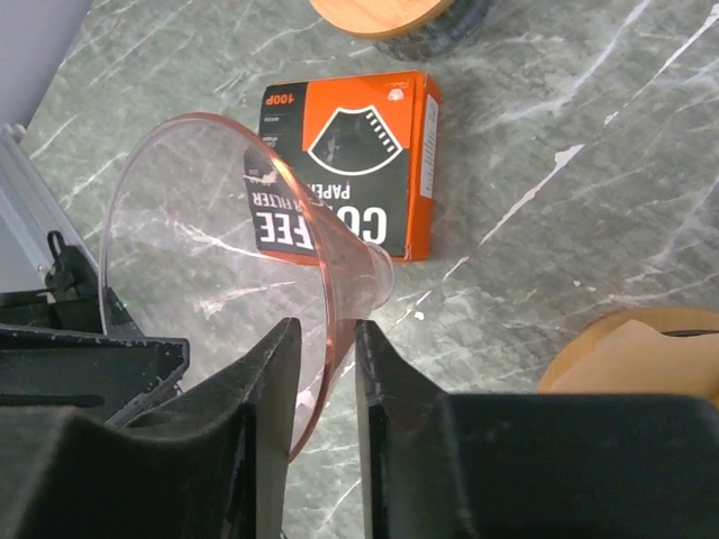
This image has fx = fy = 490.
the brown paper coffee filter at (693,359) to the spot at (665,177) dist: 230 millimeters
spatial distance the spot at (576,128) to the spot at (404,185): 130 millimeters
the spot at (24,110) z-depth: 616 millimeters
